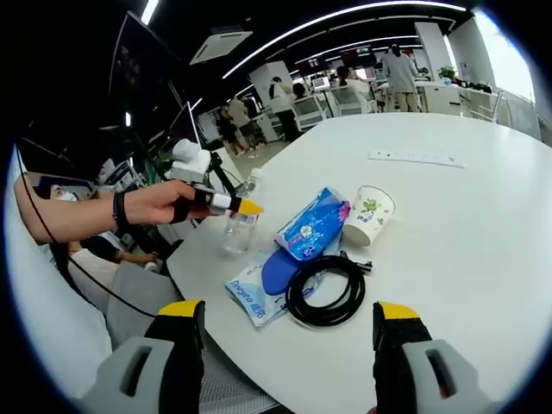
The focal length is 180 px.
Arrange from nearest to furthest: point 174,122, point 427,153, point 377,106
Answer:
1. point 427,153
2. point 174,122
3. point 377,106

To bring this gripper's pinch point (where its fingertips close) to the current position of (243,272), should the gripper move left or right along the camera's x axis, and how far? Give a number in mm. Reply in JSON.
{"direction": "left", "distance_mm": 85}

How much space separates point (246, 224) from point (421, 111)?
3.172 metres

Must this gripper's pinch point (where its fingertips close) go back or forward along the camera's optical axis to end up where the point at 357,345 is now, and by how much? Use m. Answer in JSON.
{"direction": "forward", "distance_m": 0.039}

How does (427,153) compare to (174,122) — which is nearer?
(427,153)

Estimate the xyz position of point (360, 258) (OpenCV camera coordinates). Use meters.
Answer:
(0.120, 0.064, 0.262)

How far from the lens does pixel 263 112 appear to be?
3607 millimetres

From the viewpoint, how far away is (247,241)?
37.1cm

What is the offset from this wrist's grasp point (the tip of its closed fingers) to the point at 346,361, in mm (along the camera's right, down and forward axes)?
(62, 116, 29)

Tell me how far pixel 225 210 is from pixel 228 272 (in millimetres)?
134

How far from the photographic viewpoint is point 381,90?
7.396 ft

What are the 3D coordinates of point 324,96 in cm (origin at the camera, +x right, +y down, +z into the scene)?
(77.9, -232.7, 288.7)

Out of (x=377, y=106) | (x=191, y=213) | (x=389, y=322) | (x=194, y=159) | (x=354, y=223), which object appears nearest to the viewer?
(x=389, y=322)

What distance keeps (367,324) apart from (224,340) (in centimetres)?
21.9

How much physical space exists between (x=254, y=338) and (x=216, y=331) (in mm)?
79

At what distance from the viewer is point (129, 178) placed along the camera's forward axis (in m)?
2.775

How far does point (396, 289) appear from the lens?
0.650 feet

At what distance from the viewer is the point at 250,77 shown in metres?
3.891

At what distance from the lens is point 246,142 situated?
409.3 centimetres

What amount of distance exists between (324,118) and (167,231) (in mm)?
2643

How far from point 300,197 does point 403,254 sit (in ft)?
0.941

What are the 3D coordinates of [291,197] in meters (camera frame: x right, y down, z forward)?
(0.018, -0.050, 0.477)

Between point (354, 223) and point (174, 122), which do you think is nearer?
point (354, 223)

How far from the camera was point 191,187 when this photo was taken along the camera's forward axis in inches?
11.06

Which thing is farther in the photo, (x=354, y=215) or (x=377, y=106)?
(x=377, y=106)

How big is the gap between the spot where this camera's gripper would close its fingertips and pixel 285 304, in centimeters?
13.1

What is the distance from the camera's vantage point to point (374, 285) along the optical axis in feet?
0.716
